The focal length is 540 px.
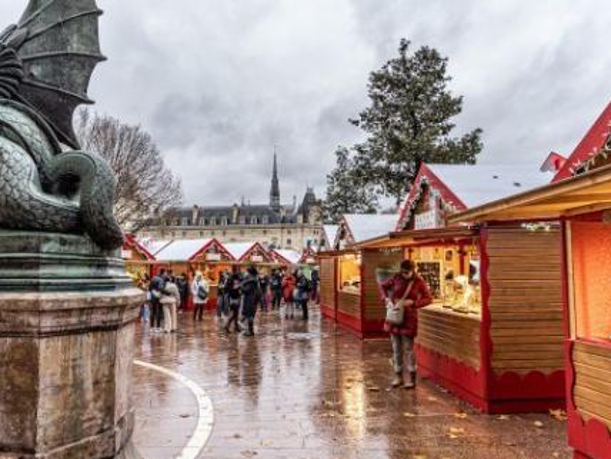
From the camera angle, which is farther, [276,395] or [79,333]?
[276,395]

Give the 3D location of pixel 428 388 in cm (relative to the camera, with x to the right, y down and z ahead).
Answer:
(182, 234, 804)

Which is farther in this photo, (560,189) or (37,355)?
(560,189)

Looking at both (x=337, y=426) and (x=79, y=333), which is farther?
(x=337, y=426)

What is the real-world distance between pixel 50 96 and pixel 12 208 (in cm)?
126

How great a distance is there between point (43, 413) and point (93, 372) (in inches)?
13.7

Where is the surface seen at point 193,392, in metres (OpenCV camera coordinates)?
(-1.58, 2.30, 7.62)

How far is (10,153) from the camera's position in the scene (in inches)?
120

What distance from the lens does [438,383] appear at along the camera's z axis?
8267mm

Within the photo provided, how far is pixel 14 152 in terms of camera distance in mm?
3081

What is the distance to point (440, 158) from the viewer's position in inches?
1129

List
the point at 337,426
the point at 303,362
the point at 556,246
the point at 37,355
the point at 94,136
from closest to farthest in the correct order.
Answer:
the point at 37,355, the point at 337,426, the point at 556,246, the point at 303,362, the point at 94,136

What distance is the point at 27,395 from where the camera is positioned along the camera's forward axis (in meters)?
2.65

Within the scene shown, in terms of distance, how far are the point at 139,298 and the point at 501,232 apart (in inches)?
200

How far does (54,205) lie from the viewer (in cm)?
311

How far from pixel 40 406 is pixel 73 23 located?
281 centimetres

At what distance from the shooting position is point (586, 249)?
16.8 ft

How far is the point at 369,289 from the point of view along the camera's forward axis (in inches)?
602

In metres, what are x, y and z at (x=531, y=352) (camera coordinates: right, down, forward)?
(2.84, 1.54, 6.88)

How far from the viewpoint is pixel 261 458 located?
479 centimetres

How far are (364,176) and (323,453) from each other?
26621 mm

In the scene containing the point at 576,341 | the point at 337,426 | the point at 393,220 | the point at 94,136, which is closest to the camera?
the point at 576,341

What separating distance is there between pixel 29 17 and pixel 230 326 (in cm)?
1341
